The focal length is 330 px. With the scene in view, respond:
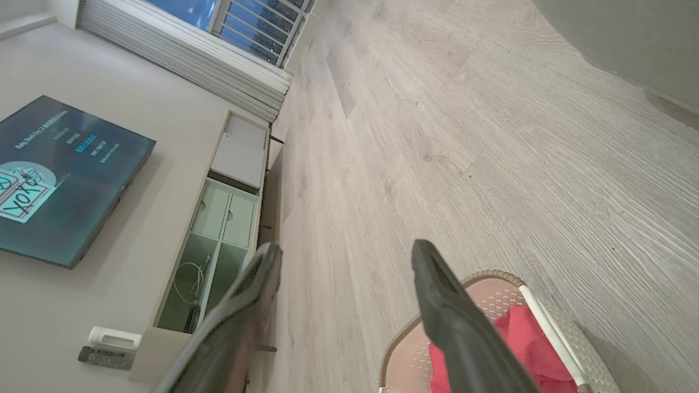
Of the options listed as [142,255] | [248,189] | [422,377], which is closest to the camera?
[422,377]

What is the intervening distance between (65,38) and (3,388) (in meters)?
3.326

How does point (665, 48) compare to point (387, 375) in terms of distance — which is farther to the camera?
point (387, 375)

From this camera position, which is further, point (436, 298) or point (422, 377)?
point (422, 377)

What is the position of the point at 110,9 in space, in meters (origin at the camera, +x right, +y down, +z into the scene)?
(-2.419, -1.891, 3.233)

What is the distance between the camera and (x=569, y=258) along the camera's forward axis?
0.510m

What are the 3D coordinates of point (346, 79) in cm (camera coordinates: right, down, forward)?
(-1.8, -68.6, 195.5)

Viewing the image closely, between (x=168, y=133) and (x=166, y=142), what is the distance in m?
0.141

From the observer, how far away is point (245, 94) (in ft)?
12.383

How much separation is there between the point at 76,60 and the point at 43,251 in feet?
7.621

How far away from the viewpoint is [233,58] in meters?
3.617

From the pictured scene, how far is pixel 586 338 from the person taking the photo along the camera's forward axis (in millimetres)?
422

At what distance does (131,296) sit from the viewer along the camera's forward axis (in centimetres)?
156.7

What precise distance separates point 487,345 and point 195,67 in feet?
13.640

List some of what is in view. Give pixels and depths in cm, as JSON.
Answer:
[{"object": "wall screen", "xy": [33, 179], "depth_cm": 165.1}, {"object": "low cabinet", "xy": [219, 231], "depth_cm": 168.5}]

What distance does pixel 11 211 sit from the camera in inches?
58.01

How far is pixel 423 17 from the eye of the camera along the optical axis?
4.289 ft

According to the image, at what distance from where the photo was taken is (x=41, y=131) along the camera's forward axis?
74.90 inches
